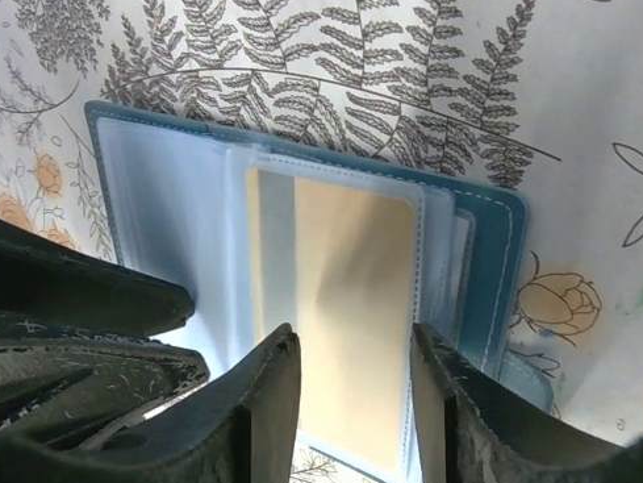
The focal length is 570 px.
Which one is closer to the lens, the point at (x=626, y=3) or the point at (x=408, y=442), in this image?
Answer:
the point at (x=626, y=3)
If I'm looking through this camera, how far away is the point at (x=496, y=40)? Roughly is fine.
Answer:
about 121 mm
In terms of depth, which comes first from the camera: the point at (x=612, y=55) or the point at (x=247, y=299)?
Answer:
the point at (x=612, y=55)
